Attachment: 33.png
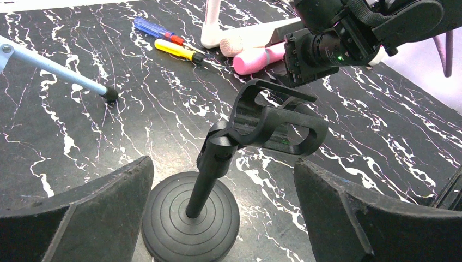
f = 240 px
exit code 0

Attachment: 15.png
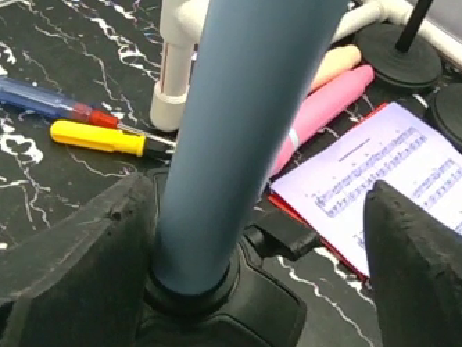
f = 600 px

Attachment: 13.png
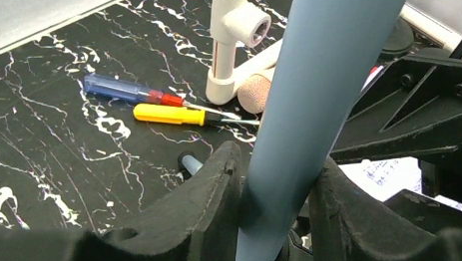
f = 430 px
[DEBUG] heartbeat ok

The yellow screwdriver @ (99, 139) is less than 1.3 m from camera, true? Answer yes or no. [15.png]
Yes.
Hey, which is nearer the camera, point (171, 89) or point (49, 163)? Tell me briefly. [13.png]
Pretty sure it's point (49, 163).
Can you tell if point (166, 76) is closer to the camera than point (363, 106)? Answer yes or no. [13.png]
No.
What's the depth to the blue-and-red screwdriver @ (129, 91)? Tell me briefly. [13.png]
The blue-and-red screwdriver @ (129, 91) sits about 0.528 m away.
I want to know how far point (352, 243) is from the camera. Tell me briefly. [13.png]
Point (352, 243) sits about 0.068 m away.
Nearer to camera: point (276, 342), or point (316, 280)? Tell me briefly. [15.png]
Point (276, 342), by the look of it.
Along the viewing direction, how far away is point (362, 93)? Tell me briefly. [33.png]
Point (362, 93) sits about 0.507 m away.
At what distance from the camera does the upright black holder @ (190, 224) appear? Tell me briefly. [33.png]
Depth: 0.273 m.
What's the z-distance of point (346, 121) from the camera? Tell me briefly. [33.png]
0.440 m from the camera.
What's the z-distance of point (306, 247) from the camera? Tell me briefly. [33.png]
0.281 m from the camera.
